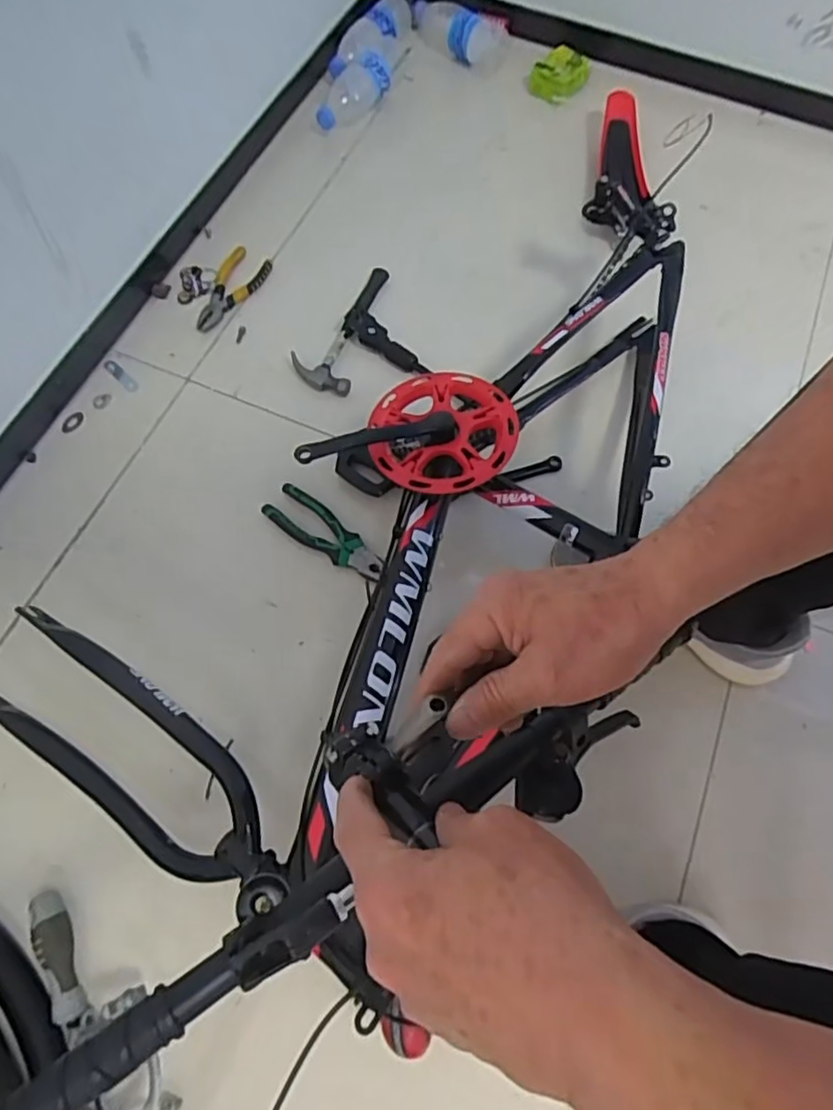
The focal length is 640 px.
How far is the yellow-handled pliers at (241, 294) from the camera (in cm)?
92.3
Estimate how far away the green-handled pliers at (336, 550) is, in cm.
78.3
